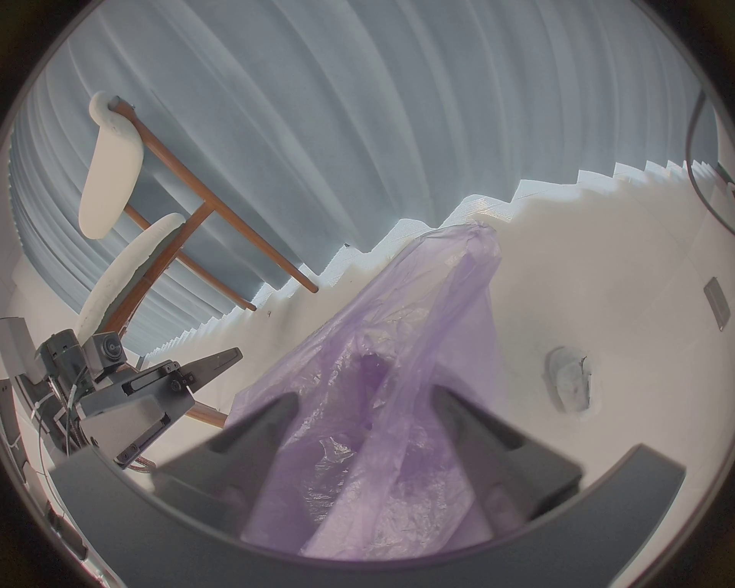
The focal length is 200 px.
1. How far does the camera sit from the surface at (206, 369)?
0.147 m.
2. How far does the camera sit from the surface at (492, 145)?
0.341 m.
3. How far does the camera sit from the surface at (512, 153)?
0.341 m.
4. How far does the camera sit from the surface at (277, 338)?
0.597 m.
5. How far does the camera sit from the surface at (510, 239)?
0.396 m.
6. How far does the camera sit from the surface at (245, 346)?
0.661 m.
